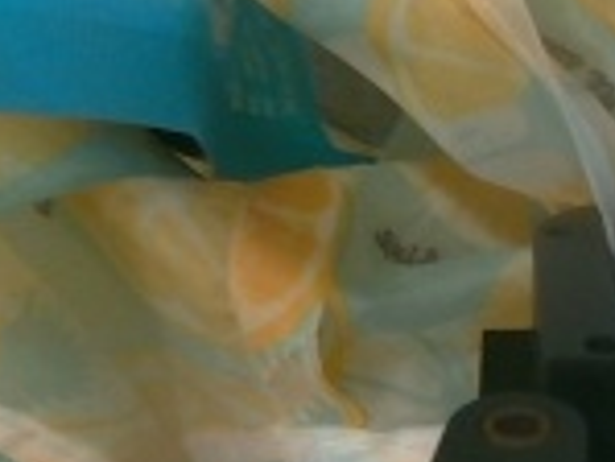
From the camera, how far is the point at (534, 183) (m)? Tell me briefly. The point at (534, 183) lies at roughly 0.125 meters from the camera.
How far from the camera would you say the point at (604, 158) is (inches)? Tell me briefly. Looking through the camera, the point at (604, 158) is about 5.0 inches away.
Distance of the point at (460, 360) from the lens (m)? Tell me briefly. The point at (460, 360) is at a depth of 0.141 meters.
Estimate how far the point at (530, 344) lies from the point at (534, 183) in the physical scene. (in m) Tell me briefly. The estimated distance from the point at (530, 344) to the point at (534, 183) is 0.040 meters.
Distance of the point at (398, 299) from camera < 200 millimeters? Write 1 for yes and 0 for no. 1
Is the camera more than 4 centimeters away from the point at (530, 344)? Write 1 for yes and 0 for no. 1
